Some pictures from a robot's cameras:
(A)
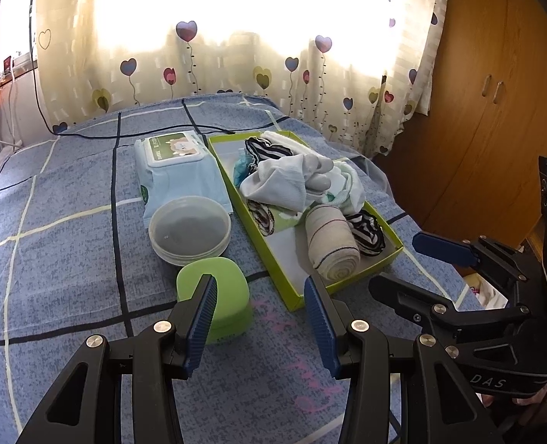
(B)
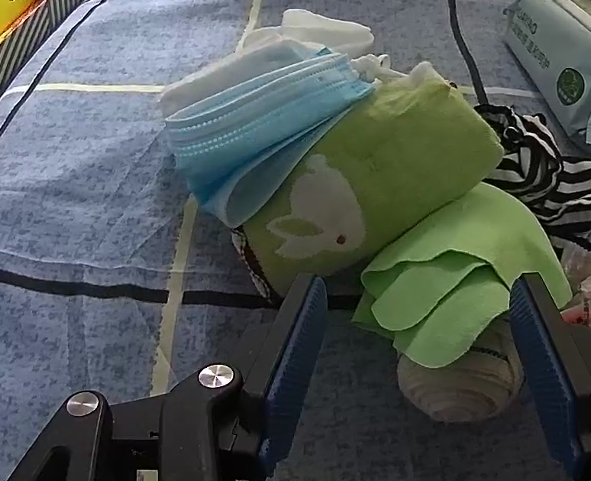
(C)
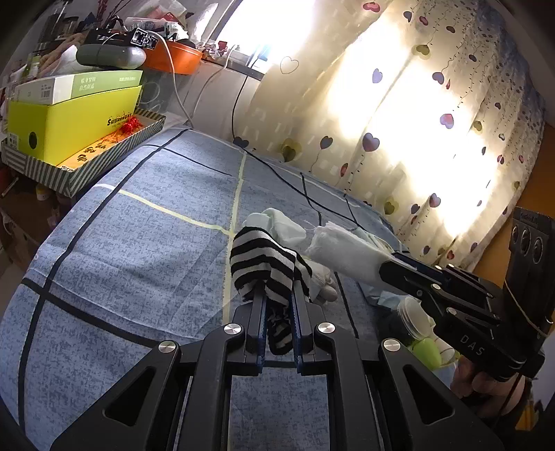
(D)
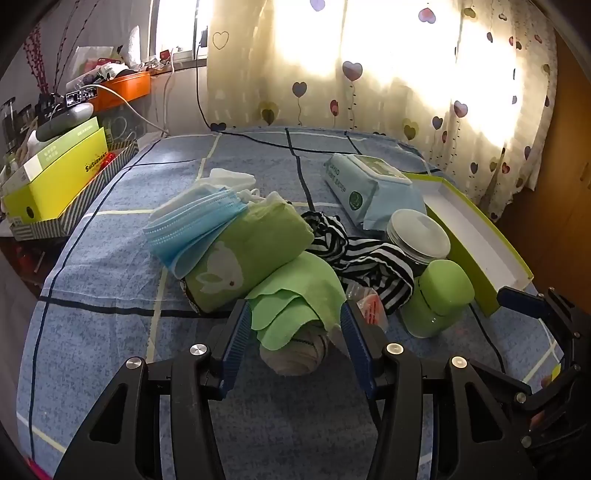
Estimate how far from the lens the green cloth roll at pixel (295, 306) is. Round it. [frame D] 13 centimetres.
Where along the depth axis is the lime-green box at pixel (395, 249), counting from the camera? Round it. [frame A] 26 centimetres.
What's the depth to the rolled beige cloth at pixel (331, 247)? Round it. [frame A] 21 centimetres.
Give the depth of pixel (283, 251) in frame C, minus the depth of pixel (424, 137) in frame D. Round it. -48 centimetres.
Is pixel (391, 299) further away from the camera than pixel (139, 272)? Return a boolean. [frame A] False
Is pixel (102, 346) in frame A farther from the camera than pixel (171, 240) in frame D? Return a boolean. False
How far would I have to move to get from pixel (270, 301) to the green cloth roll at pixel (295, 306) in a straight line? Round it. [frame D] 2 centimetres.
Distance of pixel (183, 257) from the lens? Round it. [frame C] 20 centimetres.
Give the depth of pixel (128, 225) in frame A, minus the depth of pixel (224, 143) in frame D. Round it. -21 centimetres.
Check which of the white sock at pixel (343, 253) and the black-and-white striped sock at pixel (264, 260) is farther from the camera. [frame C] The white sock.
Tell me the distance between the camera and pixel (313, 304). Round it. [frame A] 10 centimetres.
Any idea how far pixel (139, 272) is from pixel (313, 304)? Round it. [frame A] 18 centimetres.
